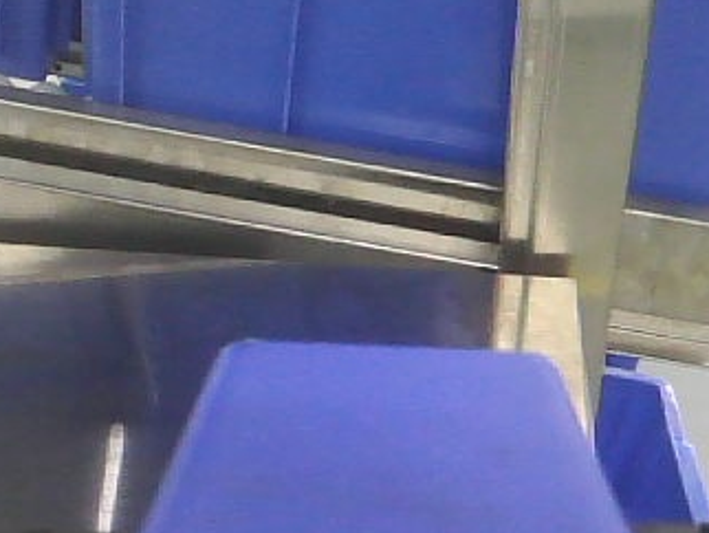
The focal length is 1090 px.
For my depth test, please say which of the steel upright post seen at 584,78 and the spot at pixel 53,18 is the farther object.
The spot at pixel 53,18.
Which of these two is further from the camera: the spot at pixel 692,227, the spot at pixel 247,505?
The spot at pixel 692,227.
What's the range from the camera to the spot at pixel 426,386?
11.5 centimetres.
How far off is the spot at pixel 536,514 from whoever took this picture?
9.0 centimetres.
